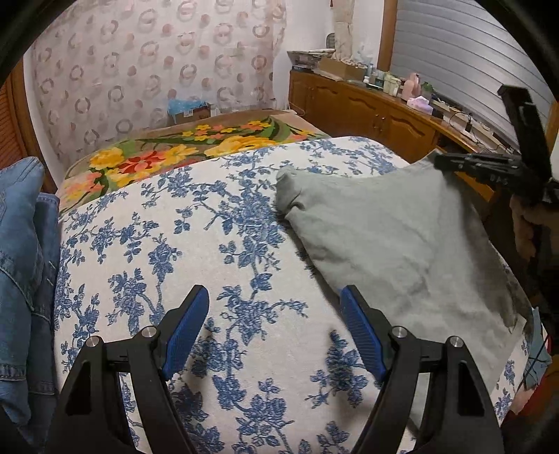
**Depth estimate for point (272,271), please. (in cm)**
about 16.0 cm

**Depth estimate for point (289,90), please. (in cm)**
about 176.7 cm

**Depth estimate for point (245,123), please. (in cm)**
about 105.0 cm

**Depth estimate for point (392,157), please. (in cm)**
about 31.4 cm

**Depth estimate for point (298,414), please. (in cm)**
about 9.3 cm

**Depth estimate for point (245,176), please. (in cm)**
about 23.7 cm

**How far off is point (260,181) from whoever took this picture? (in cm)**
about 23.5 cm

